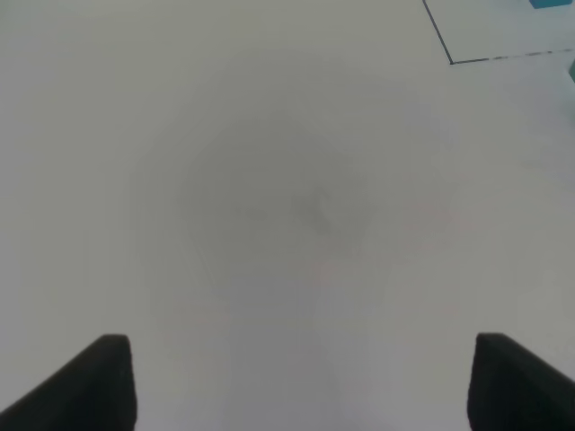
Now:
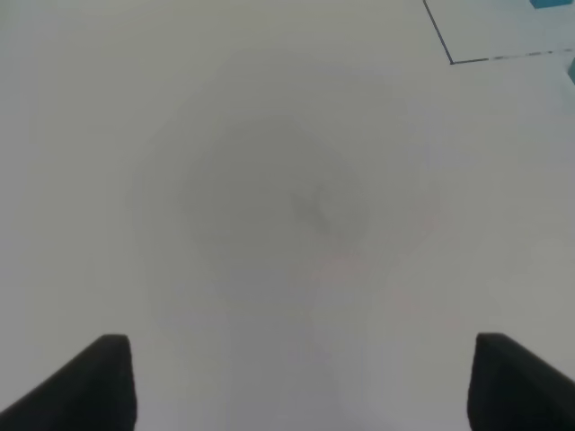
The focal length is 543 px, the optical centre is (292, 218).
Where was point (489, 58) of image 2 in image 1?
[488, 59]
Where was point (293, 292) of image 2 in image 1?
[292, 292]
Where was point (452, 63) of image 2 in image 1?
[452, 63]
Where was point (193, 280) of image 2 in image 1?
[193, 281]
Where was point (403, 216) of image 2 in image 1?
[403, 217]
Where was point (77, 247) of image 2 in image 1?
[76, 247]
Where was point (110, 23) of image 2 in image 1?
[109, 22]
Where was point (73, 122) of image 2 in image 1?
[72, 122]
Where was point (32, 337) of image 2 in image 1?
[31, 337]
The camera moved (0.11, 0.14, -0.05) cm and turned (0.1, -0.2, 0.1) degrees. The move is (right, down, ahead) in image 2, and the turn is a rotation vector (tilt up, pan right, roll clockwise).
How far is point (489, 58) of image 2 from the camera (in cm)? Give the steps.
Same point in image 1: (488, 59)
Lens distortion: small
Corrected for the turn = (488, 59) rotated by (-0.1, 0.2, -0.1) degrees = (490, 59)
Shift in x = 490 − 489 = 1 px, too small to triangulate
Depth ≈ 53.0 cm
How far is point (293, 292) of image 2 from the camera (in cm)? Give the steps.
Same point in image 1: (292, 292)
Lens distortion: small
Corrected for the turn = (292, 292) rotated by (-0.1, 0.2, -0.1) degrees = (294, 293)
Shift in x = 294 − 293 = 1 px, too small to triangulate
Depth ≈ 38.6 cm
